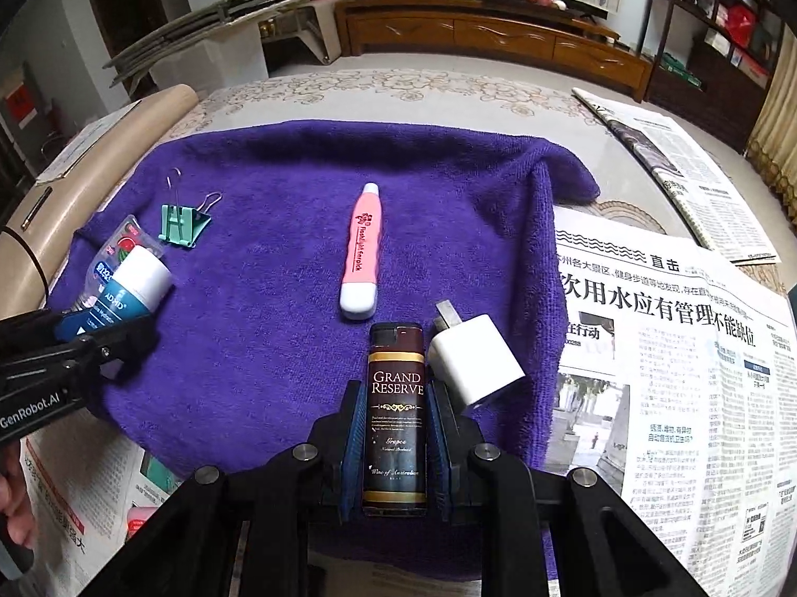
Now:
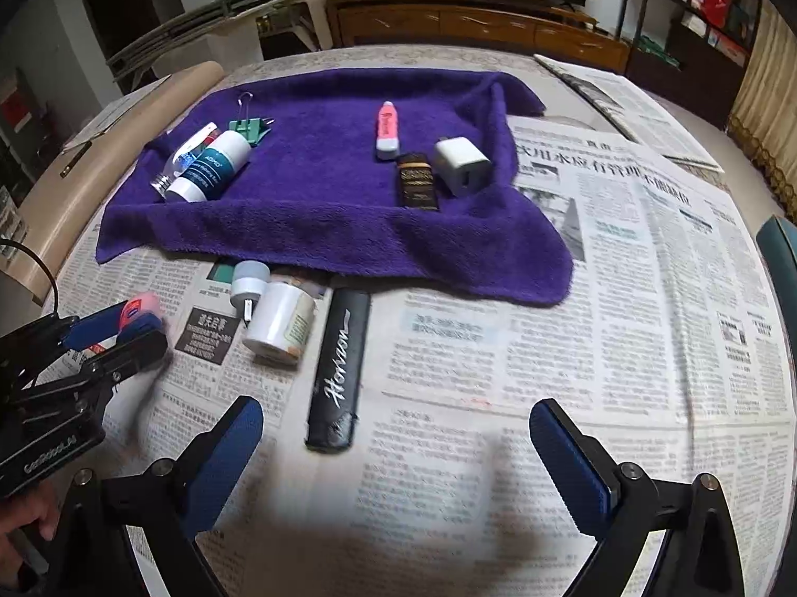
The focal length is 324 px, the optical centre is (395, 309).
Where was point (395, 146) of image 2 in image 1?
[369, 302]
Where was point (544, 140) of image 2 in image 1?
[598, 259]
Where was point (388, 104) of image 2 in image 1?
[370, 192]
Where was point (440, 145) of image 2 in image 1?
[442, 343]
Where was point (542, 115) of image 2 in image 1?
[593, 203]
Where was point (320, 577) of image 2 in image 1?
out of view
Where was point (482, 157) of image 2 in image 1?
[513, 369]
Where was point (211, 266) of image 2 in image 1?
[142, 454]
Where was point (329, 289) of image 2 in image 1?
hidden
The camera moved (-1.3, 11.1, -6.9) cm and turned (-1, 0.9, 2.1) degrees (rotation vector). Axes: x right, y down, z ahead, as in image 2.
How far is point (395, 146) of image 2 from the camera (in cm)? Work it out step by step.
Same point in image 1: (369, 302)
Lens distortion: too large to triangulate
Estimated depth: about 20.9 cm
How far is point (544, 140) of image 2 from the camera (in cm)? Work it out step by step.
Same point in image 1: (598, 259)
Lens distortion: too large to triangulate
Estimated depth: about 23.3 cm
